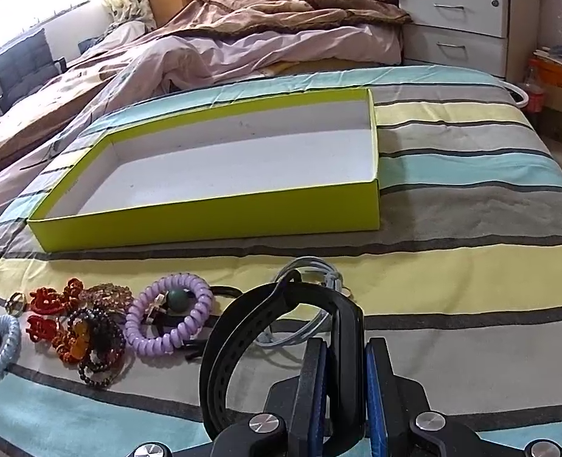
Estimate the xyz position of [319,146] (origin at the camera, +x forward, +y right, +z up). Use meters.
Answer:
(0.302, 0.030, 0.068)

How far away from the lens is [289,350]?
166 mm

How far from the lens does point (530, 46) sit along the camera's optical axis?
1.02 m

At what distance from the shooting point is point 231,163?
12.18 inches

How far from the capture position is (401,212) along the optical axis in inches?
8.60

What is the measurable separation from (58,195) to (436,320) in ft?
1.06

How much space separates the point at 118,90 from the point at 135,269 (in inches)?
25.02

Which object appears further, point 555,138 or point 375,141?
point 555,138

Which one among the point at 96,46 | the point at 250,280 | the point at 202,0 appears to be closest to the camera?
the point at 250,280

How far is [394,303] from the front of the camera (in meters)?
0.17

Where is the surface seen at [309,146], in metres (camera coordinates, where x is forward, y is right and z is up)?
(0.304, 0.022, 0.067)

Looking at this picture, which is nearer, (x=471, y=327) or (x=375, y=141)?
(x=471, y=327)

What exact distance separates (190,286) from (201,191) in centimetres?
10.6

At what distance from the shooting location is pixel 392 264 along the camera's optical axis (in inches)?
7.56

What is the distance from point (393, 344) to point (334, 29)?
3.566ft

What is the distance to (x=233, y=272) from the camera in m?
0.21

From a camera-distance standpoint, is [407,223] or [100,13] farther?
[100,13]

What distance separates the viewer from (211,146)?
0.34 m

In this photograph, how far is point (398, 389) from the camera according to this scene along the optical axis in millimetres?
80

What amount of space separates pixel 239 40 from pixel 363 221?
95.1 cm

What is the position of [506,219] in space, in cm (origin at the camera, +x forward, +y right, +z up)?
(19.3, 13.2, 0.7)

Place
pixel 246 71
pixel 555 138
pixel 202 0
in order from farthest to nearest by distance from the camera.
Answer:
1. pixel 202 0
2. pixel 555 138
3. pixel 246 71

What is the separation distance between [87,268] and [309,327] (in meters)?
0.18
